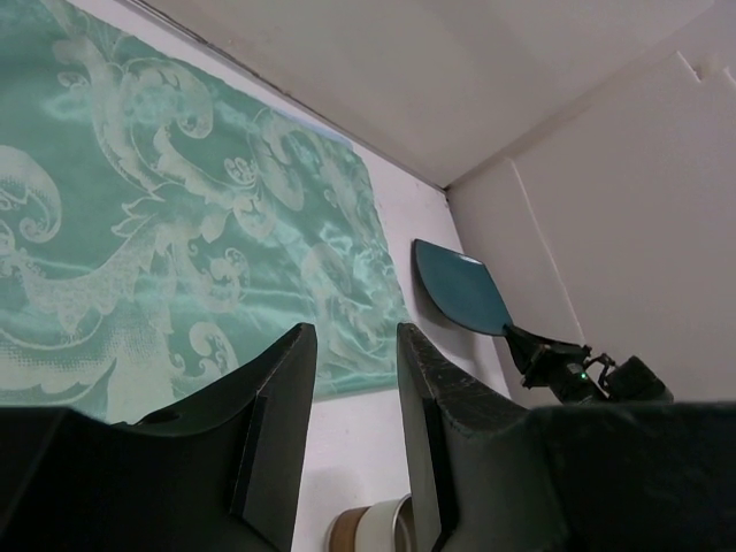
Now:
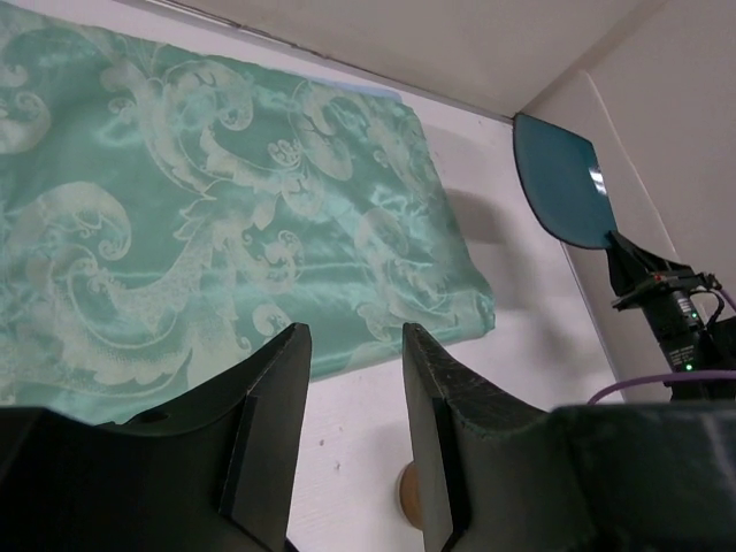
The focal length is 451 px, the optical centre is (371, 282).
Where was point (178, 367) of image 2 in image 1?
[98, 378]
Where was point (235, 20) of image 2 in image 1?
[202, 36]
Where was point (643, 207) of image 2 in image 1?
[554, 283]
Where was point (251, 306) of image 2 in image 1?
[188, 321]
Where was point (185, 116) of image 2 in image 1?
[142, 110]
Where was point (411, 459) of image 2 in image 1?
[343, 509]
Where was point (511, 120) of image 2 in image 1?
[443, 190]
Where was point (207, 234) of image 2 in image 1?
[150, 235]
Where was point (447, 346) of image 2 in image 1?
[382, 392]
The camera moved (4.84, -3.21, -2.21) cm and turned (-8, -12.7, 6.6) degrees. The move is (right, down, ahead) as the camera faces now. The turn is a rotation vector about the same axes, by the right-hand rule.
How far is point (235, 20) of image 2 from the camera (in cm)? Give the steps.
Same point in image 1: (202, 36)
Lens distortion: small
Without the rotation = (202, 36) rotated by (8, 12.7, -6.6) degrees = (269, -16)
Disparity in y = -16 − 20 = -36 px
Pixels from centre = -16 − 282 = -298 px
Depth = (focal length × move down − pixels from centre × move ahead) / disparity = (451 × (-3.21) − (-298) × (-2.21)) / (-36) = (-1447.71 − 658.58) / (-36) = -2106.29 / (-36) = 58.5 cm
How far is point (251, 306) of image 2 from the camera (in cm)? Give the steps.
Same point in image 1: (188, 321)
Lens distortion: small
Without the rotation = (188, 321) rotated by (8, 12.7, -6.6) degrees = (299, 271)
Disparity in x = 299 − 251 = 48 px
Pixels from centre = 299 − 371 = -72 px
Depth = (focal length × move right − pixels from centre × move ahead) / disparity = (451 × 4.84 − (-72) × (-2.21)) / 48 = (2182.84 − 159.12) / 48 = 2023.72 / 48 = 42.2 cm
